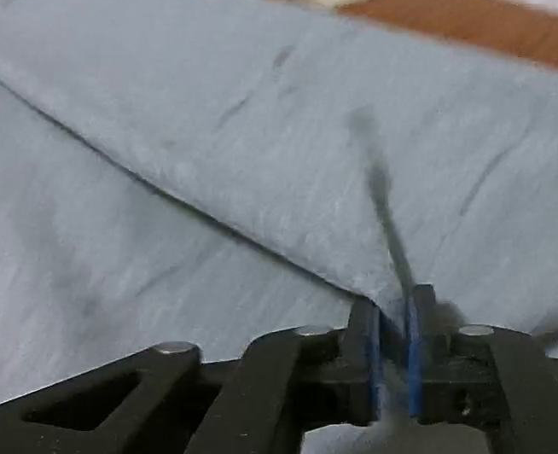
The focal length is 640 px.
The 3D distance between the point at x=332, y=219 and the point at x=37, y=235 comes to 0.109 m.
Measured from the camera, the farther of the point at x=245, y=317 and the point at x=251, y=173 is the point at x=251, y=173.
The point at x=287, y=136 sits 0.250 m from the camera.
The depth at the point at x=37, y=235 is 0.222 m.
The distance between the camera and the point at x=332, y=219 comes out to 0.196 m.
